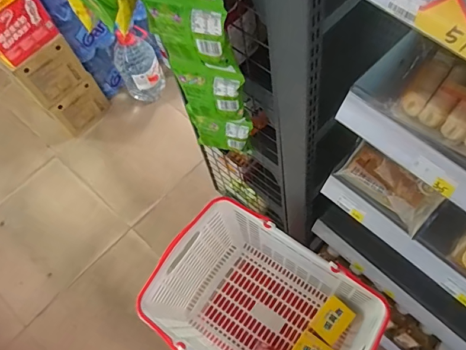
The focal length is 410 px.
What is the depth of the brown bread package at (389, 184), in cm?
71.5
